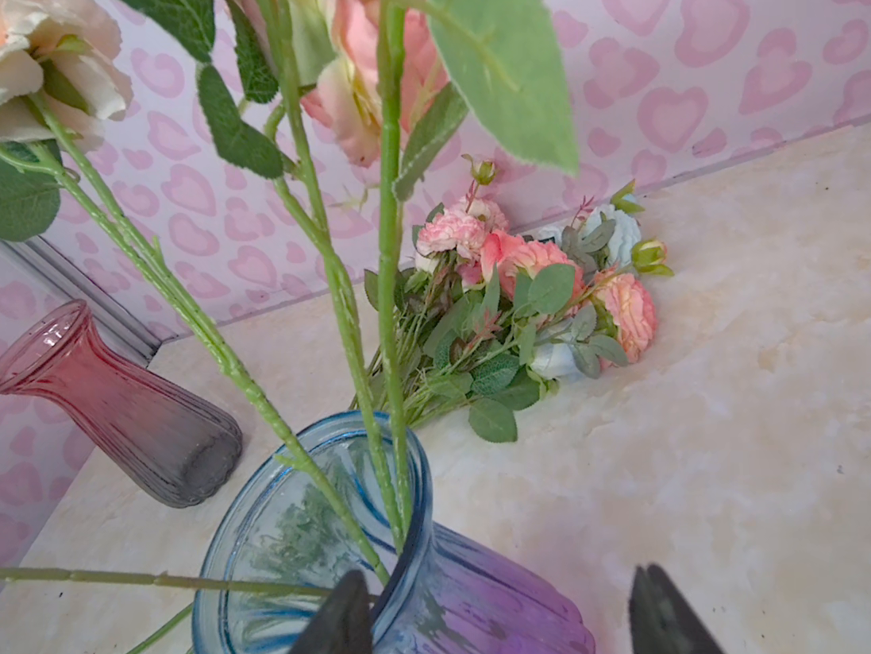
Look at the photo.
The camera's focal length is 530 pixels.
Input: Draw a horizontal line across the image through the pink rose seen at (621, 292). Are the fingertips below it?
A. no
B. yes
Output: B.
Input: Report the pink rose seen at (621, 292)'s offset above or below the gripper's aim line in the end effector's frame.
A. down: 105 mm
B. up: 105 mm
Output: A.
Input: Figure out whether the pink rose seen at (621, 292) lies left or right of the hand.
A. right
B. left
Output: A.
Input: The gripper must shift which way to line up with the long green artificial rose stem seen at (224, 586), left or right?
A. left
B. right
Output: A.
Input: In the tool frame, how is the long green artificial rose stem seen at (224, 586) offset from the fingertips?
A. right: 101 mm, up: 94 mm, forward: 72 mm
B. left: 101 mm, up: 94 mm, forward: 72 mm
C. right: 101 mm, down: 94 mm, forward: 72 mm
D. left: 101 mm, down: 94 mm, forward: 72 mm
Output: D.
